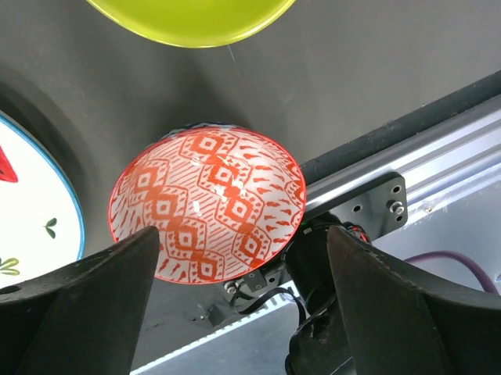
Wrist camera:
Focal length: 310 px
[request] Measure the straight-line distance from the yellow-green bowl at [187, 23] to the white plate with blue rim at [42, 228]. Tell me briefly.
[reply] Looks like 0.173 m.
